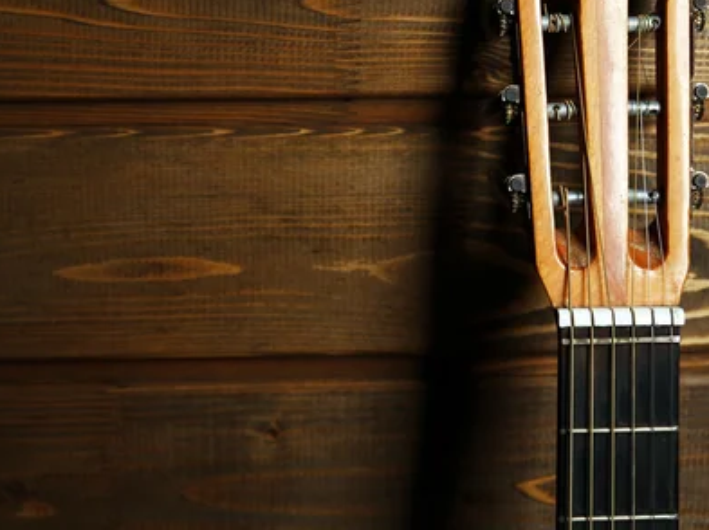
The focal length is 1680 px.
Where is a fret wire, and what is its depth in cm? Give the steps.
Location: (625, 339)
Edge pixels: (561, 341), (679, 339)
Apparent size = √((679 - 561)² + (341 - 339)²) = 118 px
True size ≈ 4.9 cm
Distance from the camera = focal length · true size / apparent size = 1680 · 4.9 / 118 = 69.8 cm
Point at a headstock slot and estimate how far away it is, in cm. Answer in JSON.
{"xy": [648, 125], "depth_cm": 74.3}
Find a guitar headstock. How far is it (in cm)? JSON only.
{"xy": [607, 103], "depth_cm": 70.0}
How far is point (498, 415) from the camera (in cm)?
77.4
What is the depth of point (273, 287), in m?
0.761
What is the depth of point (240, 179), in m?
0.754
